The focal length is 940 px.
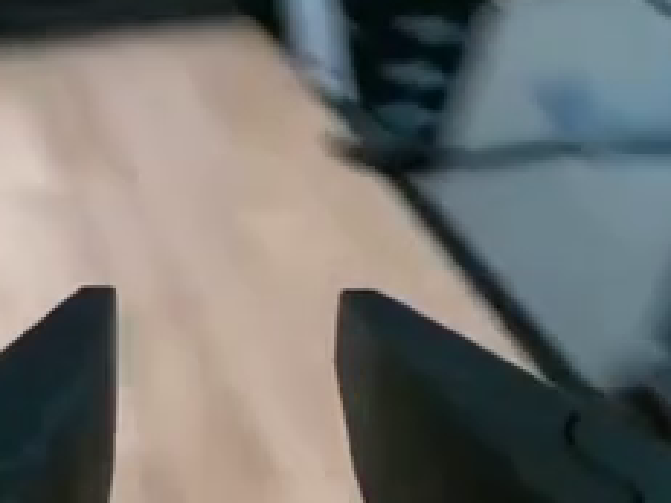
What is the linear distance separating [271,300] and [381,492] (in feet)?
1.344

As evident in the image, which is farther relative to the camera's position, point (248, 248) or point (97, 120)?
point (97, 120)

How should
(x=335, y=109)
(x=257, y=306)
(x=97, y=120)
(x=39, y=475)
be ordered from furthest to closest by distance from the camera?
(x=335, y=109)
(x=97, y=120)
(x=257, y=306)
(x=39, y=475)

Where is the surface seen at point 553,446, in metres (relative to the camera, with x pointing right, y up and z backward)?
(0.015, -0.014, -0.073)

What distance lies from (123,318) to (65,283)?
1.52 inches

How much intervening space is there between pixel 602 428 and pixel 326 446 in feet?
1.233

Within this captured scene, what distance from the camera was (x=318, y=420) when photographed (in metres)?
0.454

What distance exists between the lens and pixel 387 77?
813 millimetres

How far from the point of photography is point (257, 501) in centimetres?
41.5

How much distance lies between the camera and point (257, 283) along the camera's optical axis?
0.512 metres

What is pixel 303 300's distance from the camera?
50.9cm

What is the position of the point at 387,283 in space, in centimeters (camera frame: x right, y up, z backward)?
(2.6, -1.7, -53.2)

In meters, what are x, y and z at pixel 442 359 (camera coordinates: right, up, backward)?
(0.009, -0.009, -0.089)

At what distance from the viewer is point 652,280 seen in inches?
72.98

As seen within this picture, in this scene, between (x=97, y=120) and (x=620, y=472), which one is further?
(x=97, y=120)

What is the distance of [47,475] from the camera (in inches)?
2.67

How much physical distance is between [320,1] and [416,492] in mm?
614

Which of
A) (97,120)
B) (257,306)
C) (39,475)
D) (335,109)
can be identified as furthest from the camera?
(335,109)

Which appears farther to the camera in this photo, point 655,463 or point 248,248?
point 248,248

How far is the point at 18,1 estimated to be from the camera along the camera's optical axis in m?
0.649

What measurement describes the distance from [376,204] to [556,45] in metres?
2.109

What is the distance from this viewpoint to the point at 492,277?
55.2 centimetres
